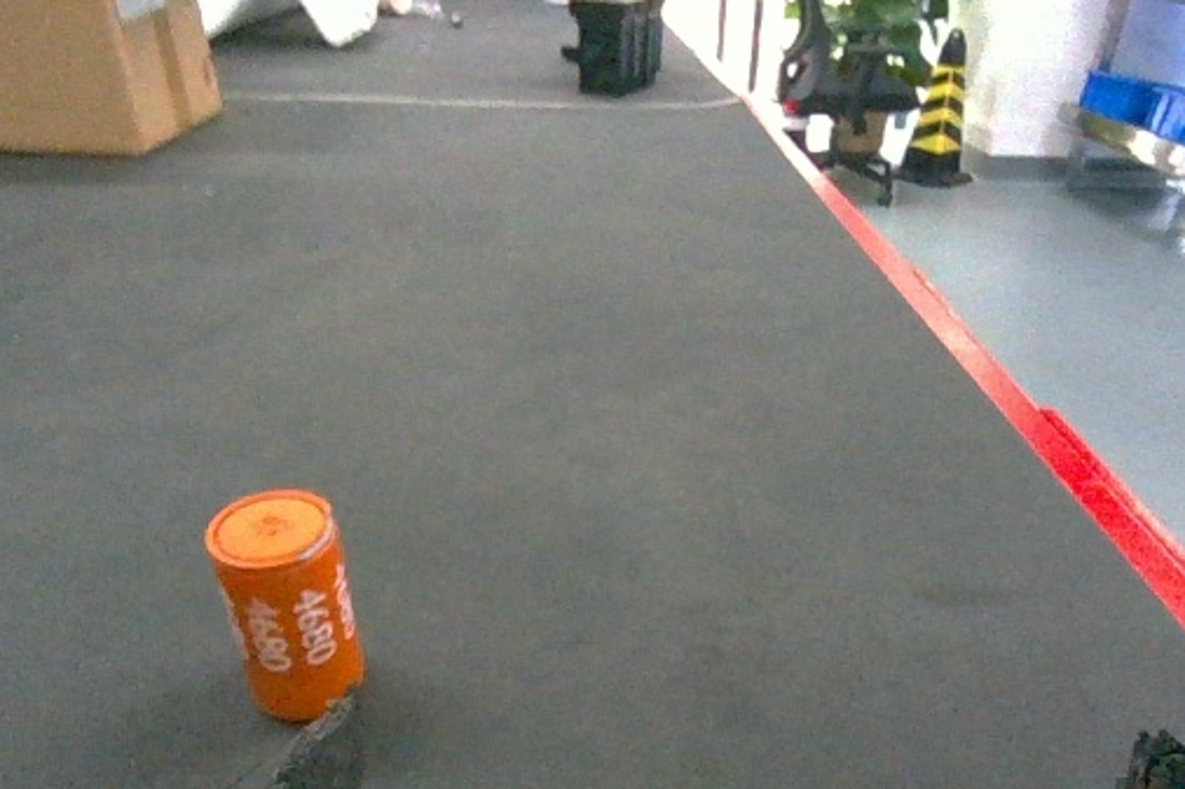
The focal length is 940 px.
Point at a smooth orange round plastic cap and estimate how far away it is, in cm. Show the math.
Position in the image: (277, 527)
Endpoints: (209, 529), (329, 529)
Size in the image = 329 - 209 = 120 px
True size ≈ 4.2 cm
Distance from the camera = focal length * true size / size in the image = 940 * 4.2 / 120 = 32.9 cm
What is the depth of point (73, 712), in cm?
36.9
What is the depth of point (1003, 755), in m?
0.371
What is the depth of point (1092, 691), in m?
0.402
